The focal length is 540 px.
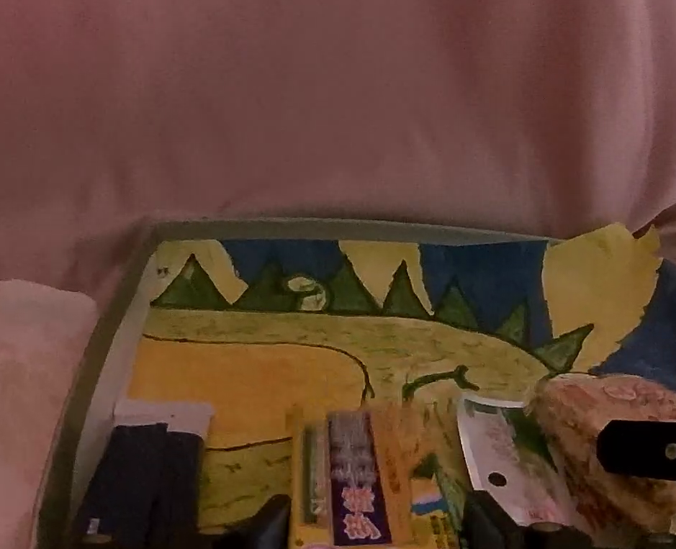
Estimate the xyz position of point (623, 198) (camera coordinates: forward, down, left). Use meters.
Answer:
(0.377, -0.069, -0.220)

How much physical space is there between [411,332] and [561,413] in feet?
0.38

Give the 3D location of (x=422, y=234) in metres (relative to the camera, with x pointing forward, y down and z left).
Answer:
(0.369, -0.028, -0.058)

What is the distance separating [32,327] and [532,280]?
0.31 m

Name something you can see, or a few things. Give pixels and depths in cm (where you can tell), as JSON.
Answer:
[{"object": "plain pink quilt", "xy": [302, 59], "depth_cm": 39.6}, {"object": "shallow grey box", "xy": [101, 339], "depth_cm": 22.7}, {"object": "yellow snack packet", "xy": [363, 512]}, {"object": "hand-painted sheet", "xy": [302, 339], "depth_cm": 28.6}]

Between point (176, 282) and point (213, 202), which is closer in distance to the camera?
point (176, 282)

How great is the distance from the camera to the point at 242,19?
0.39 m

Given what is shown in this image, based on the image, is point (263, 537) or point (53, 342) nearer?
point (263, 537)

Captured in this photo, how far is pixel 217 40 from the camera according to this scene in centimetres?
39.2

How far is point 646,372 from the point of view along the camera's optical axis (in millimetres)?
282

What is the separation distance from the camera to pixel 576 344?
0.31 meters

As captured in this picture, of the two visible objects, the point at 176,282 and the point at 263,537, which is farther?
the point at 176,282

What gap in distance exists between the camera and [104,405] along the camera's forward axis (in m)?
0.20

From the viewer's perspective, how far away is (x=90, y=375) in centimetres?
20.3

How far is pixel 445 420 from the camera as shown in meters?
0.23

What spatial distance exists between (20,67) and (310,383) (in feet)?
1.18

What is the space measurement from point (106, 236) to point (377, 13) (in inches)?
10.15

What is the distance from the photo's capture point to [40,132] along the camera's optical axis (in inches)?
15.32
